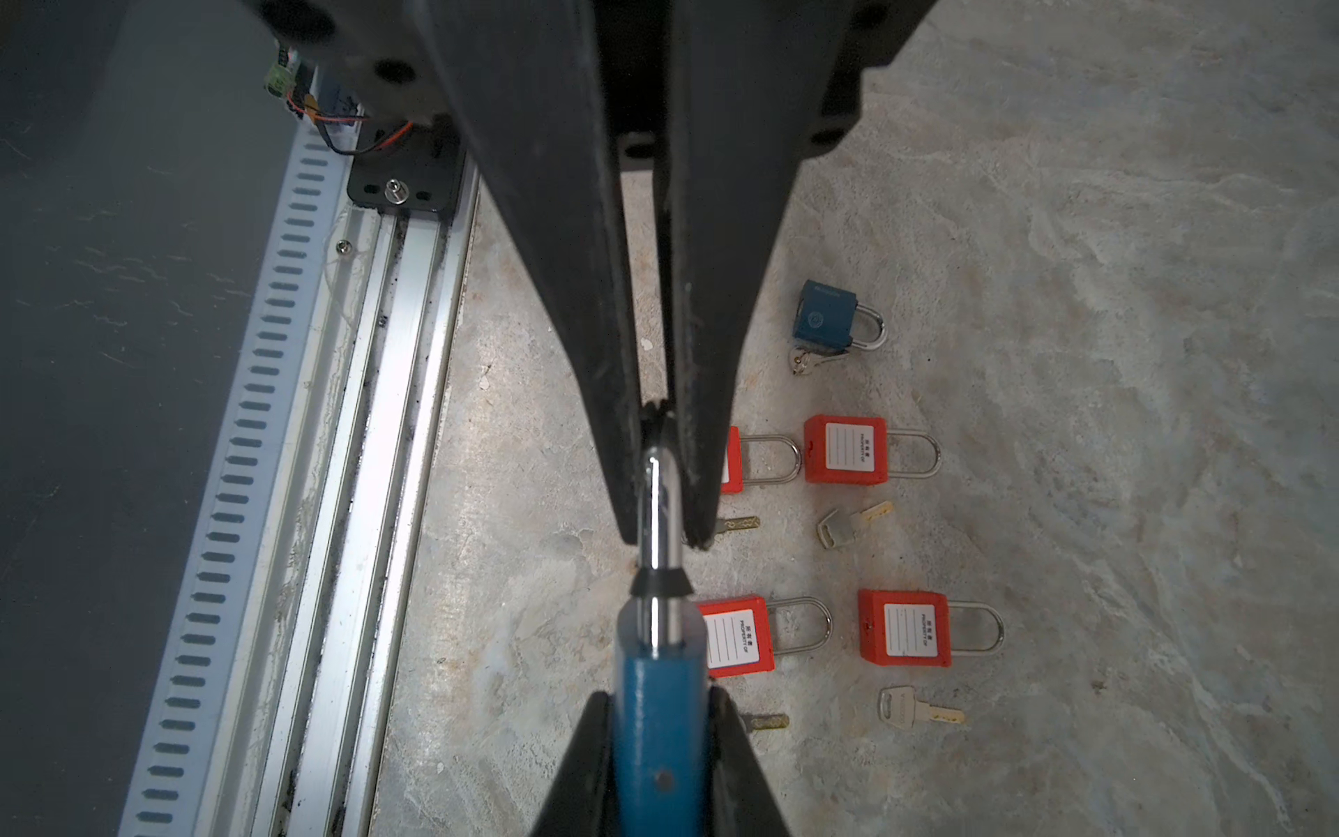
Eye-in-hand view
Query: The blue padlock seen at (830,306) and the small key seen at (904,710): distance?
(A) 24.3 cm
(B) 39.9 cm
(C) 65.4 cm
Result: (A) 24.3 cm
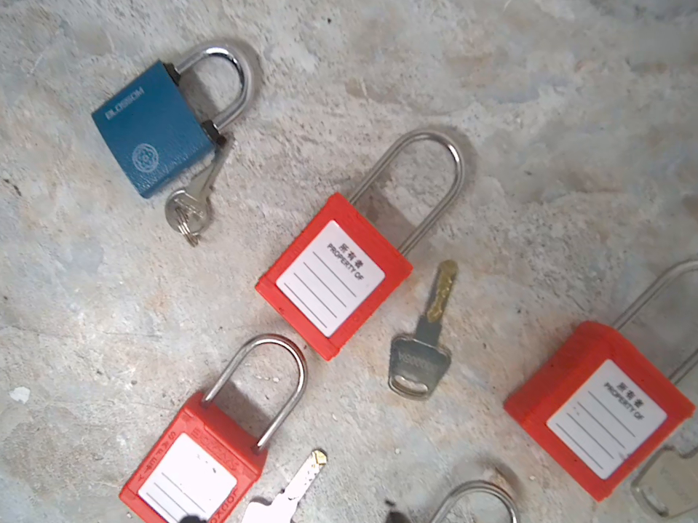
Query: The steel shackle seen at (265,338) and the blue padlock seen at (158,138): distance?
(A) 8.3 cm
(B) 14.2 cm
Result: (A) 8.3 cm
